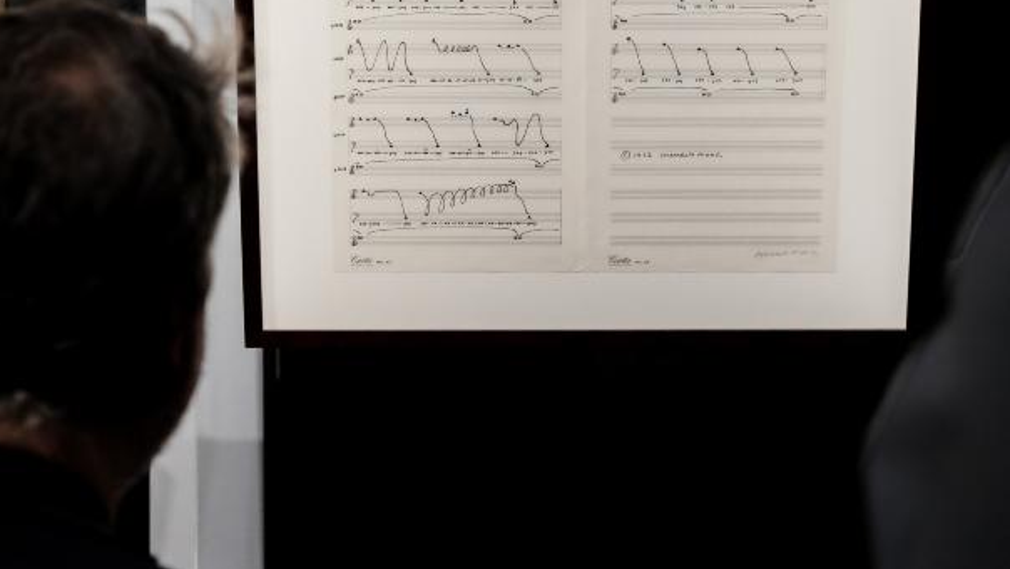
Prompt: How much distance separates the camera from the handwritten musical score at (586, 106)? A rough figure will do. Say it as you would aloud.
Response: one hundred seventy-five centimetres

